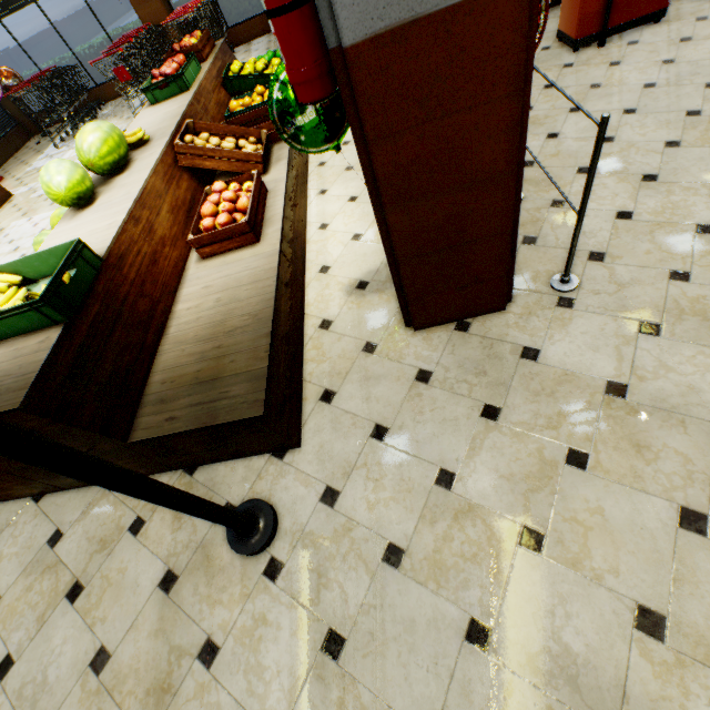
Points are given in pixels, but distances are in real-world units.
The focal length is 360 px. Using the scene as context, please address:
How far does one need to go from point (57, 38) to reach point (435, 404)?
113 feet

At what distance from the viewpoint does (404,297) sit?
86.9 inches

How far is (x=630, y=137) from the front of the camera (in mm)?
2881

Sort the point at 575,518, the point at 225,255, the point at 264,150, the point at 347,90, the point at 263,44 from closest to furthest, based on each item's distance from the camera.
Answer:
the point at 347,90 < the point at 575,518 < the point at 225,255 < the point at 264,150 < the point at 263,44

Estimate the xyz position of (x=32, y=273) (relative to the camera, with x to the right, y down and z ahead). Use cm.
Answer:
(-200, -51, 220)

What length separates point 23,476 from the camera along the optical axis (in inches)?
87.7

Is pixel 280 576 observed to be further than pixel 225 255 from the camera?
No

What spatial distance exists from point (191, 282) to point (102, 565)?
1.89 meters

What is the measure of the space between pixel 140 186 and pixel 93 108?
374 inches

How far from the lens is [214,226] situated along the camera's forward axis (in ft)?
8.88

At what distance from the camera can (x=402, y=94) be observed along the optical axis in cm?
130

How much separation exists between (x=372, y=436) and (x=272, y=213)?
78.1 inches

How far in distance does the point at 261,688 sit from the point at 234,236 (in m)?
2.64

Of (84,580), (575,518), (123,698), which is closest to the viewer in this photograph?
(575,518)

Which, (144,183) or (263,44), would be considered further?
(263,44)

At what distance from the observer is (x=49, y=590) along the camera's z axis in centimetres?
210

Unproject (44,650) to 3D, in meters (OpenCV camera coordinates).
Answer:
(-1.66, 1.59, 1.91)

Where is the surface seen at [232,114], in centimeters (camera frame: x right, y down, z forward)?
(-143, -280, 414)

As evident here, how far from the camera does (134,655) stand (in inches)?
69.6

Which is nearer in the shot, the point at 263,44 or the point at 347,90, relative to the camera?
the point at 347,90

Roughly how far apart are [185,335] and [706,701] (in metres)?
2.85

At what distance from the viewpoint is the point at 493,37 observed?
1.19 metres

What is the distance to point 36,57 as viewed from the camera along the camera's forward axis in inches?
810
